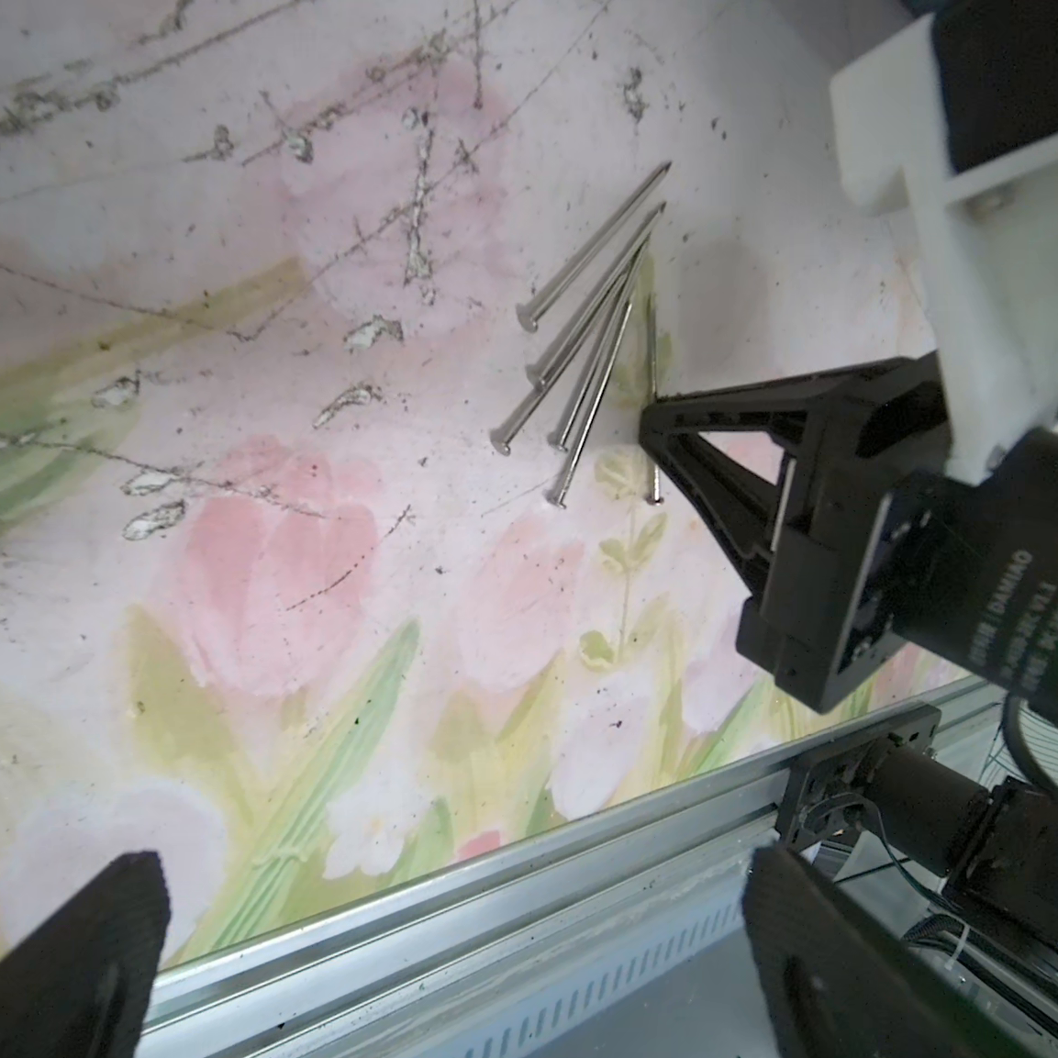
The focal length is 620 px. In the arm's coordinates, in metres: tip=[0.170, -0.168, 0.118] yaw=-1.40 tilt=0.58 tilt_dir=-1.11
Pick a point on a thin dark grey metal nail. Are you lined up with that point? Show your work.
Thin dark grey metal nail: at (568, 472)
Where the gripper would land: (265, 624)
Error right in the image ≈ 0.111 m
Error up in the image ≈ 0.030 m
Image right, in the arm's axes = (cos(yaw), sin(yaw)) = (cos(-1.40), sin(-1.40)) = (0.170, -0.985)
Image up, in the arm's axes = (-sin(yaw), cos(yaw)) = (0.985, 0.170)
Move = error right × image right + error up × image up = 0.111 × (0.170, -0.985) + 0.030 × (0.985, 0.170) = (0.048, -0.104) m
Target = tip + move = (0.170, -0.168) + (0.048, -0.104) = (0.218, -0.272) m
Distance to move = √(0.048² + (-0.104)²) = 0.115 m
Lined up (within 0.02 m)? 0.115 ≥ 0.02, so no
